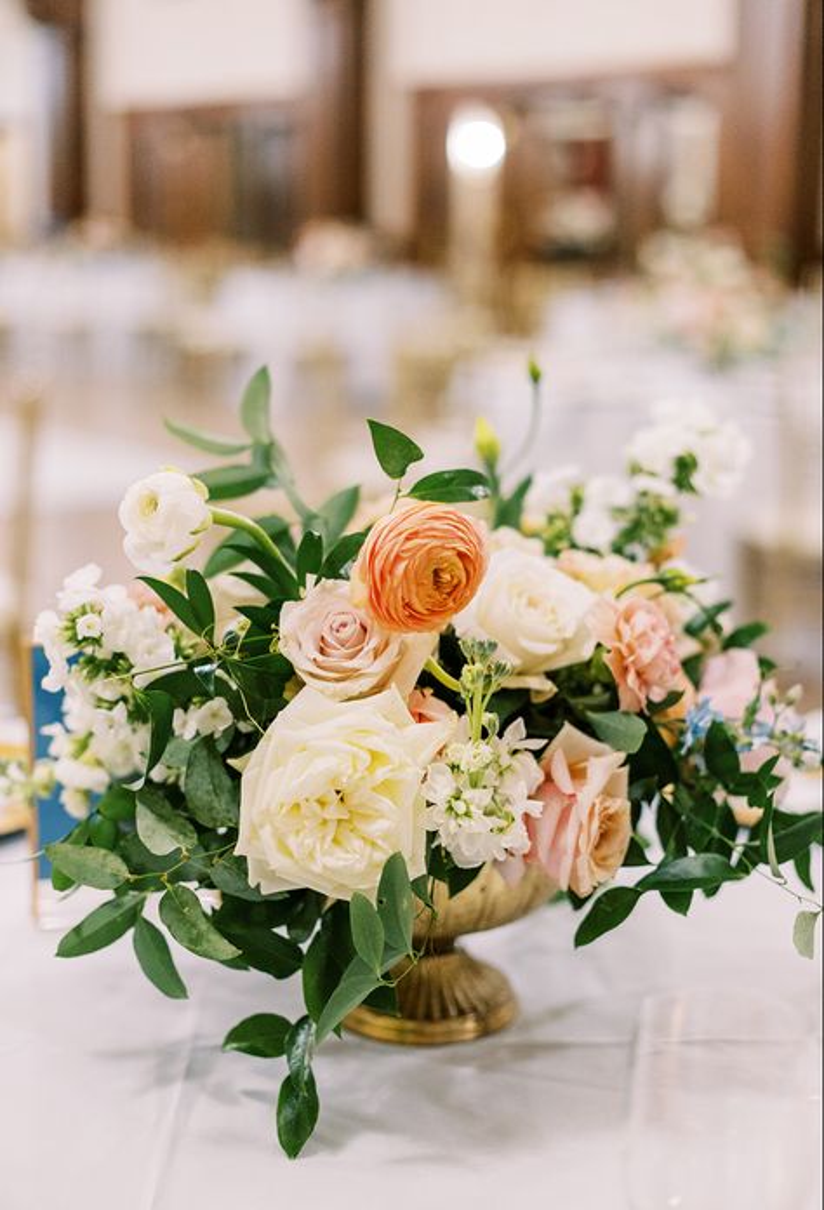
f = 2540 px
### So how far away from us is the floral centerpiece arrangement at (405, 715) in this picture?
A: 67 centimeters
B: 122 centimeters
B

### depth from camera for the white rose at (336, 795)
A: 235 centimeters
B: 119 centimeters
B

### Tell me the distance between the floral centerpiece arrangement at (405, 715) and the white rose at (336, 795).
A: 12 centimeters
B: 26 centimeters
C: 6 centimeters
C

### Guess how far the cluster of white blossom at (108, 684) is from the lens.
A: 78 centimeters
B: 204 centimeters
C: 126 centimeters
C

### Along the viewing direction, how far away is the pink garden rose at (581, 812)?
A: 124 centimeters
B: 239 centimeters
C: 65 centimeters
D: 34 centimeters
A

